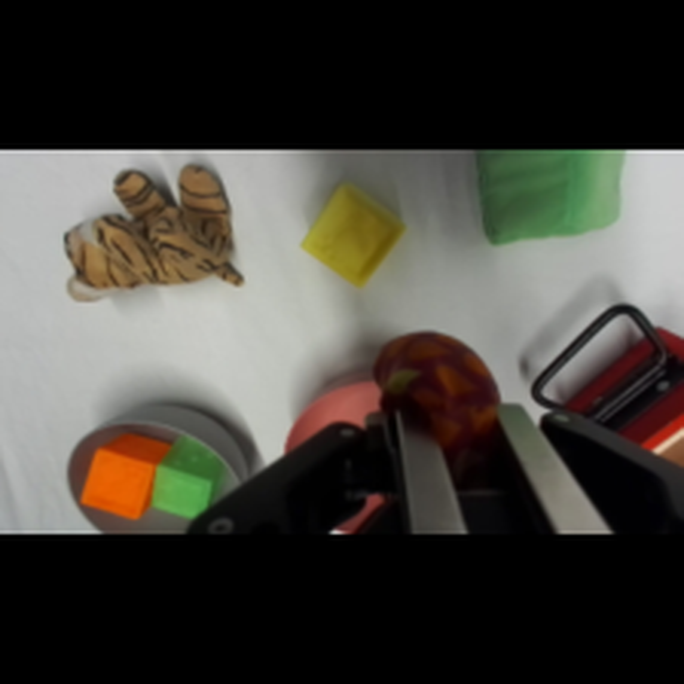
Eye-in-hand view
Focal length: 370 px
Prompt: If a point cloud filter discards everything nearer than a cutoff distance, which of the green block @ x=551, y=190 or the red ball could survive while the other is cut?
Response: the green block

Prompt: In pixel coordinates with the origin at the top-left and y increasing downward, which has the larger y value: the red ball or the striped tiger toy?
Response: the red ball

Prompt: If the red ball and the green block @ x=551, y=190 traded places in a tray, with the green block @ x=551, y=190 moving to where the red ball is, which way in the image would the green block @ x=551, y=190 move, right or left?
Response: left

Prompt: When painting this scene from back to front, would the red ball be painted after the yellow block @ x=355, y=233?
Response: yes

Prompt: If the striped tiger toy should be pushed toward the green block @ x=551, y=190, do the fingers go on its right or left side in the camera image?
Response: left

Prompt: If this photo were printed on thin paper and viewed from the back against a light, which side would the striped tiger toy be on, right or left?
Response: right

